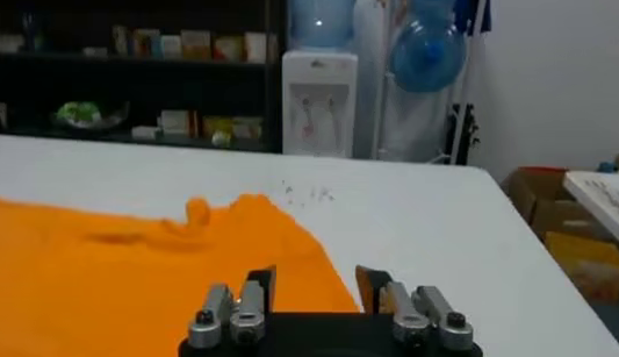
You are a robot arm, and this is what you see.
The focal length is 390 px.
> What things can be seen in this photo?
Gripper, orange cloth, white table, water dispenser, blue water bottles, dark shelves with small items, cardboard box
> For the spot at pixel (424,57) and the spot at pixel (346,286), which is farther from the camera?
The spot at pixel (424,57)
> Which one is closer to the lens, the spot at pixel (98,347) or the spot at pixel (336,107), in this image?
The spot at pixel (98,347)
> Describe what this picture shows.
A gripper is held over a white table with an orange cloth on it, with dark shelves, a water dispenser and large blue water bottles in the background.
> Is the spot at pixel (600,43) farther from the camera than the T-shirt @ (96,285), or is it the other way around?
The spot at pixel (600,43)
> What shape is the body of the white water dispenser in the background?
It is an upright rectangular box.
